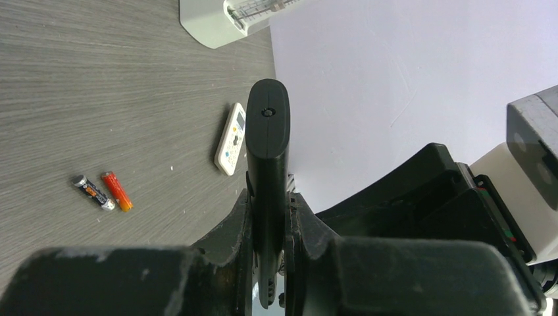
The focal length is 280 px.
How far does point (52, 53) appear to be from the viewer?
22.4 centimetres

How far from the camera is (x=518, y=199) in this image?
153 millimetres

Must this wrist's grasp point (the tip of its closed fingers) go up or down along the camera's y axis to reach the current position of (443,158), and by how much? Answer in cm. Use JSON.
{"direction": "up", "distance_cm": 1.8}

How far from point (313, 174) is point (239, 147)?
430mm

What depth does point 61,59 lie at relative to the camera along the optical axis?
23.1 centimetres

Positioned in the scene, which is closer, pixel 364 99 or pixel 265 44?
pixel 265 44

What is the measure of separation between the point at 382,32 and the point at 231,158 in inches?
21.86

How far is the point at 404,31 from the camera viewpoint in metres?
0.730

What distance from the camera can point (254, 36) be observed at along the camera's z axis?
0.664 meters

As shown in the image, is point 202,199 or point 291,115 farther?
point 291,115

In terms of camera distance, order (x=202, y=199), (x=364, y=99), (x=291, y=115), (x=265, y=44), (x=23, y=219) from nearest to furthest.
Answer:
(x=23, y=219), (x=202, y=199), (x=265, y=44), (x=364, y=99), (x=291, y=115)

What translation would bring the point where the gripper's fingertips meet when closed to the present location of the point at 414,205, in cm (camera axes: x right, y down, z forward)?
(9.1, 1.2, 3.3)

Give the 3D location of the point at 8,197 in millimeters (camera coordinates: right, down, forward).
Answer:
(-185, 27, 192)

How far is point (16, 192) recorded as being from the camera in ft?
0.643

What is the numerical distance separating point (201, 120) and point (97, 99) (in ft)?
0.570

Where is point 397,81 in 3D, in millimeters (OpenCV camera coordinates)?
(318, -206, 762)

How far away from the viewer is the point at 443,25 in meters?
0.704

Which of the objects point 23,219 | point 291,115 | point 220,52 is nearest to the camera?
point 23,219

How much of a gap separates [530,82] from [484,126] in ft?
0.443

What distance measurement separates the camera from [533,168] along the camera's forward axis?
141 millimetres

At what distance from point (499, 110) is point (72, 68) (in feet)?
2.885

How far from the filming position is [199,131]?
16.54 inches

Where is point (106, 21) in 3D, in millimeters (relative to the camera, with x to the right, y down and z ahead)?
(-168, -134, 275)

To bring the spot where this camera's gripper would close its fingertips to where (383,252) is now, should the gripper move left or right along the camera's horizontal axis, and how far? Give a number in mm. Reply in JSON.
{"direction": "right", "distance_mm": 16}

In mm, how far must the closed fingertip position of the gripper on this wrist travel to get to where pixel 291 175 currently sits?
757

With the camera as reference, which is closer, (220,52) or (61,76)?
(61,76)
